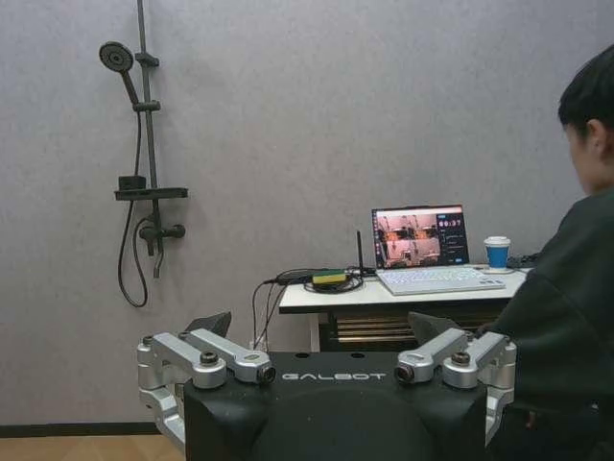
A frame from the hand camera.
Compared with pixel (147, 187), is pixel (357, 295) closer to the camera?
yes
Camera-to-black wall-mounted shower fitting at (145, 183) range? I need it in metres. No need to be exact. Leave out the unit.
1.5
what depth is pixel (578, 23) at
I need it in metres. No need to be exact. Leave out the unit.
1.4
Depth of pixel (184, 252) from the viewer? I need it in metres. No need to be exact. Leave out the unit.
1.6
